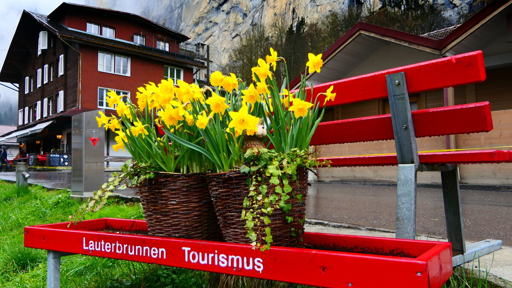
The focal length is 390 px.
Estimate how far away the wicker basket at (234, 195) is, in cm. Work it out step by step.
Edges: (209, 192), (307, 192)
Physical span ≈ 36.2 cm
Span in the image = 307 − 209 = 98 px
Distance = focal length × physical span / span in the image = 390 × 36.2 / 98 = 144.1 cm
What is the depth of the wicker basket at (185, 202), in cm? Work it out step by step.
Edges: (142, 208), (214, 208)
Physical span ≈ 30.4 cm
Span in the image = 214 − 142 = 72 px
Distance = focal length × physical span / span in the image = 390 × 30.4 / 72 = 164.7 cm
